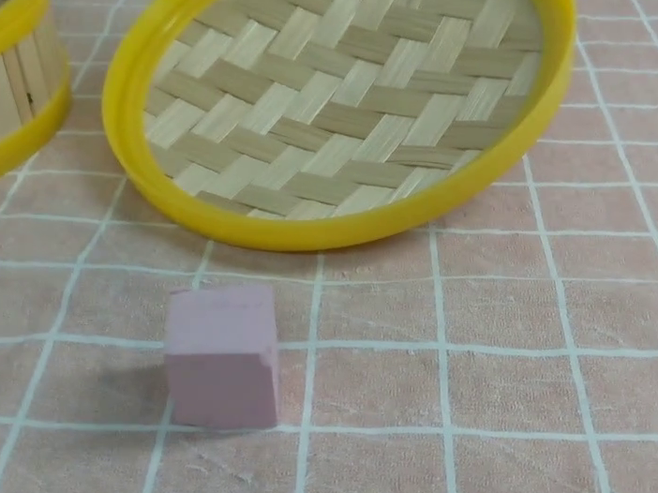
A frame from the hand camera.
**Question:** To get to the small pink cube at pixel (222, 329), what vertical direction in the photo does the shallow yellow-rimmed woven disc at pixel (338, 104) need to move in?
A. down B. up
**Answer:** A

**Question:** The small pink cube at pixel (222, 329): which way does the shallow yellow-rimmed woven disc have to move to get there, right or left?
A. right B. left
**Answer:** B

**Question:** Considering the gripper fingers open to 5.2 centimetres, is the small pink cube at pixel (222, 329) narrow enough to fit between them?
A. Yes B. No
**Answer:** A

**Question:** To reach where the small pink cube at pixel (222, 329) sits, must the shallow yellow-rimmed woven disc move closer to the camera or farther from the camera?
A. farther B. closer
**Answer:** B

